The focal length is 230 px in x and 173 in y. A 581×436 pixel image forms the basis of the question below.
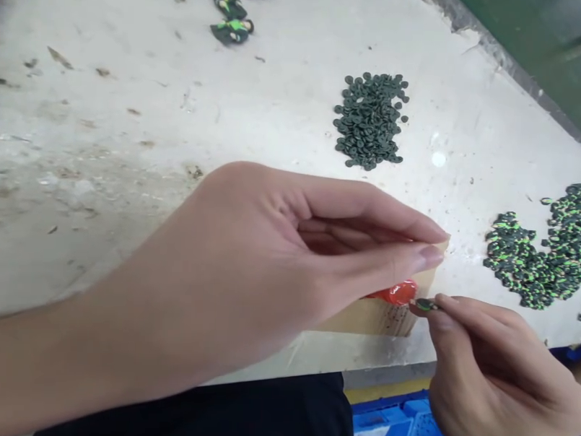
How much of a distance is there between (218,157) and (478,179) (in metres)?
0.256

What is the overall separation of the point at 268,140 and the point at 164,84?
0.060 metres

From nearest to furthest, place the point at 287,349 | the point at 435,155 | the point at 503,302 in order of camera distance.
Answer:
the point at 287,349 → the point at 435,155 → the point at 503,302

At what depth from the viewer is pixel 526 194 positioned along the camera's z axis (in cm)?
25.7

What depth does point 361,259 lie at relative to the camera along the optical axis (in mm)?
74

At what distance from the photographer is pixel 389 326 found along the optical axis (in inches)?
7.25

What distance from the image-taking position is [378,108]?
0.520 feet

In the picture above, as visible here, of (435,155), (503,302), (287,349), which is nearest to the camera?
(287,349)

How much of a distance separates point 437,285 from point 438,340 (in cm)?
9.3

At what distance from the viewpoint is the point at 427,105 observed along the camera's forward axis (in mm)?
190

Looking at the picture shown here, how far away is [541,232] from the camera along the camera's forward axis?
0.277 m

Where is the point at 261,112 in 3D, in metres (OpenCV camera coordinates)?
(-0.017, -0.084, 0.141)

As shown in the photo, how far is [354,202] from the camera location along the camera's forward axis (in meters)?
0.073

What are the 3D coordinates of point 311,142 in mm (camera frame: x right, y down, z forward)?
(15, -68, 155)

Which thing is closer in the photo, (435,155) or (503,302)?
(435,155)

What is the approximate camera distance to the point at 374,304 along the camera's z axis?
17.8cm

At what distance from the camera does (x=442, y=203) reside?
20.4 centimetres

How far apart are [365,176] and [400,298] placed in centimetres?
12.1

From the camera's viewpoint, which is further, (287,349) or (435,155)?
(435,155)

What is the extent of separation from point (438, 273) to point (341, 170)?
163 millimetres

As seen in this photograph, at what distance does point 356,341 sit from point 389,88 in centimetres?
26.8

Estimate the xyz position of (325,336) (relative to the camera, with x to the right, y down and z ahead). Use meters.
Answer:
(0.027, 0.119, 0.167)
